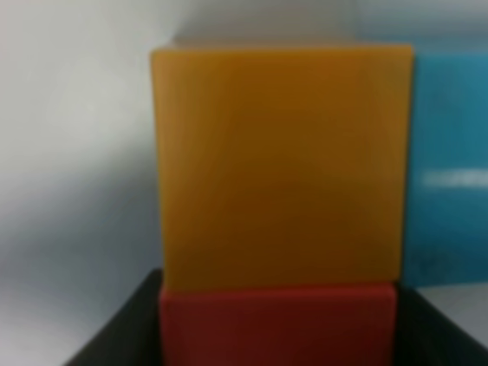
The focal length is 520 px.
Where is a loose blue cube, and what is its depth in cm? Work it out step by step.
Position in the image: (465, 166)
Endpoints: (462, 55), (462, 282)
Size in the image = 282 - 55 = 227 px
Actual size ≈ 4.4 cm
Depth = focal length · actual size / size in the image = 520 · 4.4 / 227 = 10.1 cm
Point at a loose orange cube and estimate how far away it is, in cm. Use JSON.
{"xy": [278, 166], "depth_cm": 9.0}
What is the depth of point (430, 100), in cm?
9.1
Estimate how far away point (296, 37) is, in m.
0.111
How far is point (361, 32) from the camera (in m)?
0.111
